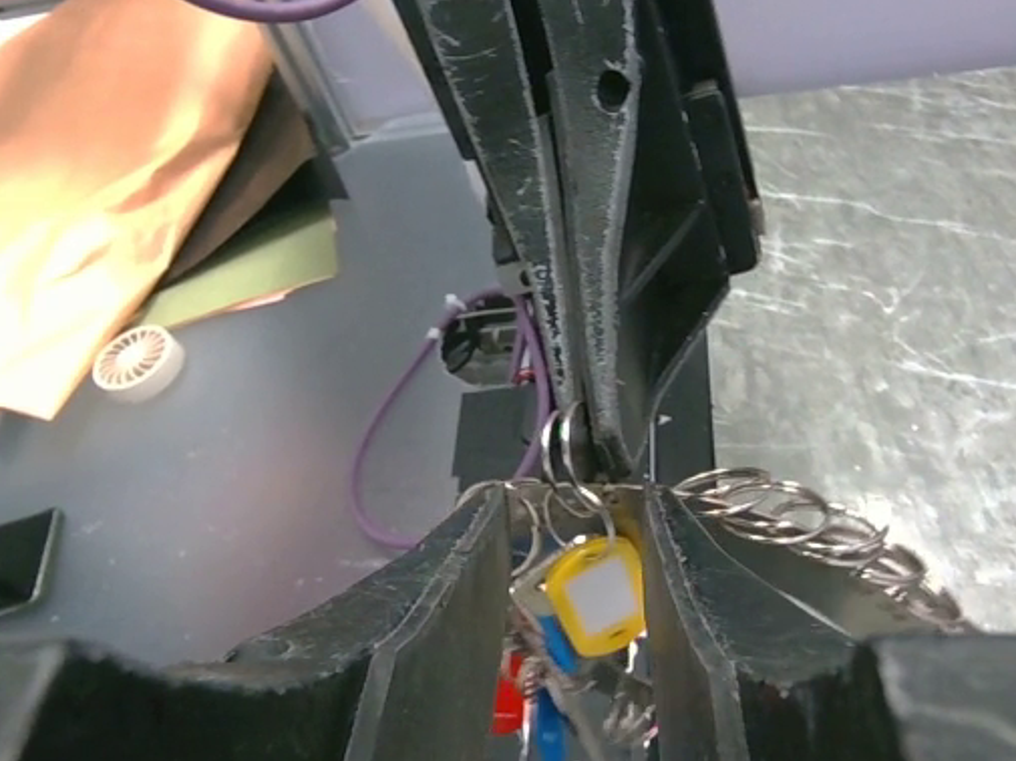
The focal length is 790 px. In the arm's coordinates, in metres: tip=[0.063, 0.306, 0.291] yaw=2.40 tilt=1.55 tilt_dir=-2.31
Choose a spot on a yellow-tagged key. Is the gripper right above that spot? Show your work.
Yellow-tagged key: at (596, 576)
Where the gripper would land: (592, 553)
Error right in the picture ≈ 0.001 m
Error up in the picture ≈ -0.004 m
Picture right, in the arm's axes = (cos(yaw), sin(yaw)) = (cos(2.40), sin(2.40)) = (-0.737, 0.675)
Picture up, in the arm's axes = (-sin(yaw), cos(yaw)) = (-0.675, -0.737)
Move = error right × picture right + error up × picture up = 0.001 × (-0.737, 0.675) + (-0.004) × (-0.675, -0.737) = (0.002, 0.004) m
Target = tip + move = (0.063, 0.306) + (0.002, 0.004) = (0.065, 0.310) m
Distance to move = √(0.002² + 0.004²) = 0.004 m
Lined up (within 0.02 m)? 0.004 < 0.02, so yes
